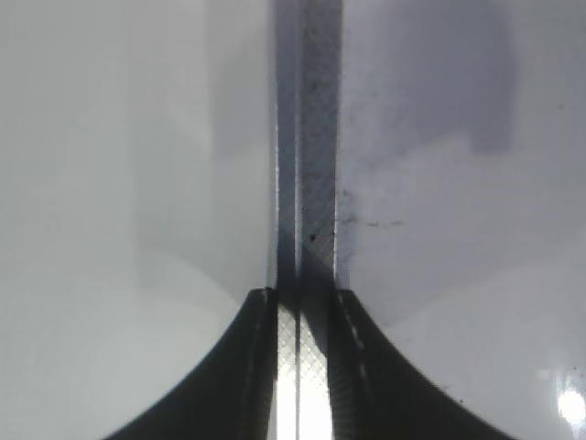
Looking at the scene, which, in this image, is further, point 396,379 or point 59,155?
point 59,155

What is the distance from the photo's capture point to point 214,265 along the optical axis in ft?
0.400

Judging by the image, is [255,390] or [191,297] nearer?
[255,390]

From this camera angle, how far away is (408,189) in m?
0.118

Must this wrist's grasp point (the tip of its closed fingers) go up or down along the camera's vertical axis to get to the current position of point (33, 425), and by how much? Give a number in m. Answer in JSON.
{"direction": "down", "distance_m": 0.032}

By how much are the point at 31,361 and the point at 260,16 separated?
110 millimetres

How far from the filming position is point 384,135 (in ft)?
0.377

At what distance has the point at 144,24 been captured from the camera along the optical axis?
108 mm

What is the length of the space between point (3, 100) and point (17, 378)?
0.075 metres

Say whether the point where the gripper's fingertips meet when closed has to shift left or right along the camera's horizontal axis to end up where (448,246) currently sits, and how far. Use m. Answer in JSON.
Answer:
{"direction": "right", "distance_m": 0.040}

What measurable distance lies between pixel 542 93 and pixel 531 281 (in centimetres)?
5.1

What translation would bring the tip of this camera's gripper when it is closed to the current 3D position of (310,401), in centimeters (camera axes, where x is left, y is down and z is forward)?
(-0.3, 2.4, 0.9)

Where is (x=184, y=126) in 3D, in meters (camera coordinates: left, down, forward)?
(0.027, -0.020, 0.113)

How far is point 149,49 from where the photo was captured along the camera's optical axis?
0.109m

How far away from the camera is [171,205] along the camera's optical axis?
118 millimetres

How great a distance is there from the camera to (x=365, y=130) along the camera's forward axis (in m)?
0.114

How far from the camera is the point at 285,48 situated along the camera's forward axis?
0.109 metres

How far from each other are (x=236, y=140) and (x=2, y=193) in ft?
0.199

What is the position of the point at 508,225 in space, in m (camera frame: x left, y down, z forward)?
(-0.058, 0.005, 0.123)

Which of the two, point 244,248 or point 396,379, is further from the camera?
point 244,248

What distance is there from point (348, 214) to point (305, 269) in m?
0.019

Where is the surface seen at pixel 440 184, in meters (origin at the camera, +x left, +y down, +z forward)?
(-0.039, -0.005, 0.119)

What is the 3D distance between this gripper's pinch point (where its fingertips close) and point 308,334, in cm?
0.6

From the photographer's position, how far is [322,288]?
0.122 meters

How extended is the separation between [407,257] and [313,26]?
6.4cm
